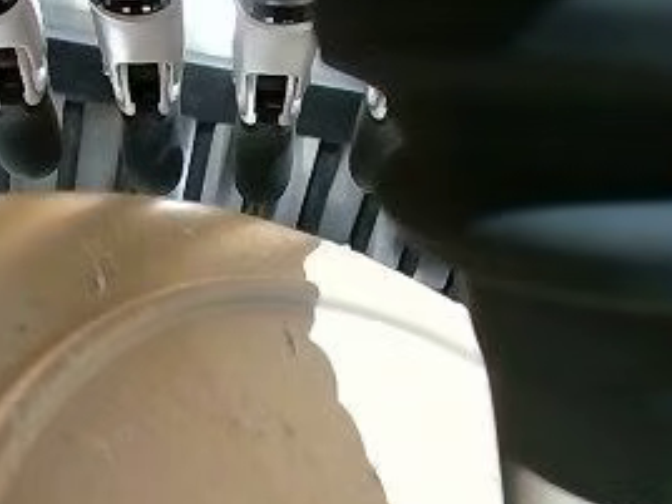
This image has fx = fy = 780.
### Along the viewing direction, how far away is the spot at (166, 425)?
Somewhere near 0.107 m.

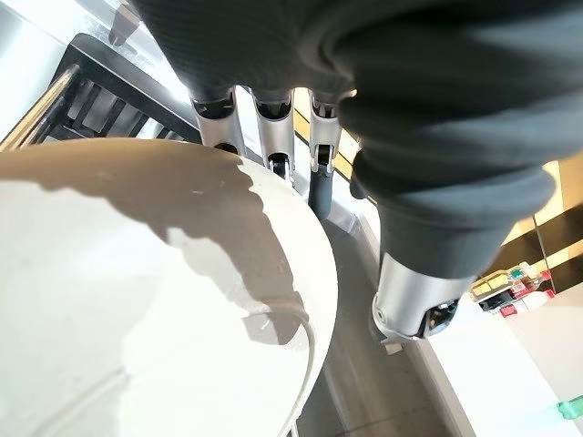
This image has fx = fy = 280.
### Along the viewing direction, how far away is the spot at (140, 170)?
Somewhere near 0.088 m.

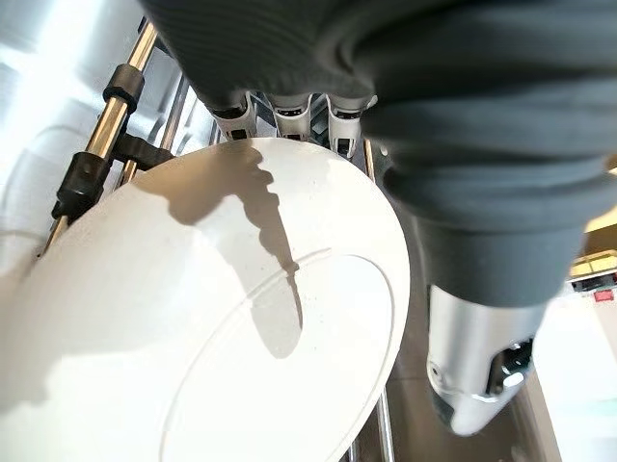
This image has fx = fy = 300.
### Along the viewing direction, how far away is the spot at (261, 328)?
Somewhere near 0.103 m.

